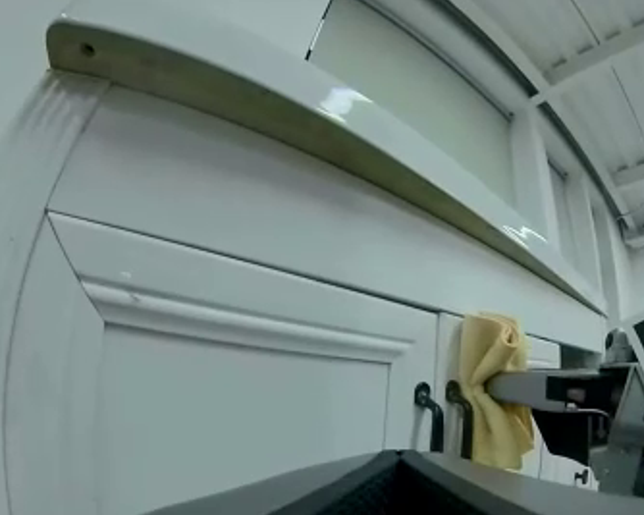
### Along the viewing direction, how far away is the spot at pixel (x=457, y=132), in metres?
1.554 m

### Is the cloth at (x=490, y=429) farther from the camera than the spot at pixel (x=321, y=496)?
yes

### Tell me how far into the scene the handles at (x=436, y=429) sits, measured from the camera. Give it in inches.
7.4 in

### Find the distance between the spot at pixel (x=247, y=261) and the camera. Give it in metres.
0.187 m

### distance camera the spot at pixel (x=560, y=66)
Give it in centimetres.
172.8 cm

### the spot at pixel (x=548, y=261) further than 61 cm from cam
no

